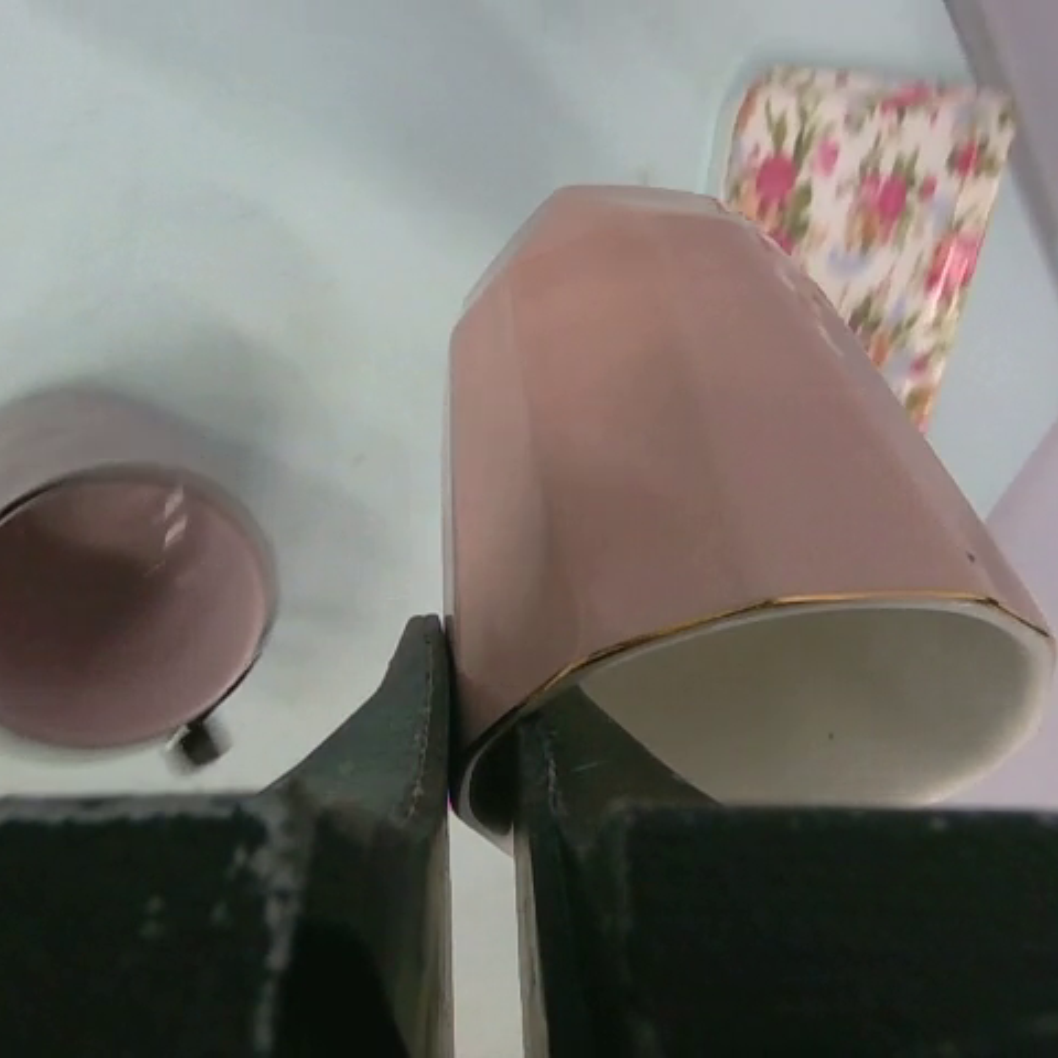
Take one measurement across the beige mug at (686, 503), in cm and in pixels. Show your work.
Actual span ~ 7.3 cm
Endpoints: (445, 513), (959, 493)
Span in the image = sqrt((959 - 445)**2 + (513 - 493)**2) = 514 px
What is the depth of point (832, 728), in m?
0.153
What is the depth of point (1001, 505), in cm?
67.8
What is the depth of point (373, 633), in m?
0.395
